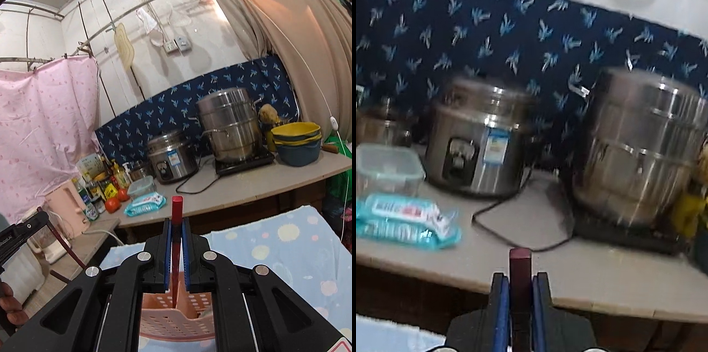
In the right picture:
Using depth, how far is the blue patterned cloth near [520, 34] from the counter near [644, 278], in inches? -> 28.3in or so.
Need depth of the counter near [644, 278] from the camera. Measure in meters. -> That's 0.708m.
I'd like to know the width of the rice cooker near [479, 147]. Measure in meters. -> 0.219m
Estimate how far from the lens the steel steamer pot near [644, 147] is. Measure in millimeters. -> It's about 753mm away.
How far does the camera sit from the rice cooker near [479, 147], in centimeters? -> 81.9cm, roughly.
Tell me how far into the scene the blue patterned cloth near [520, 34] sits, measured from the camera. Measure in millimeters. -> 1019mm, roughly.
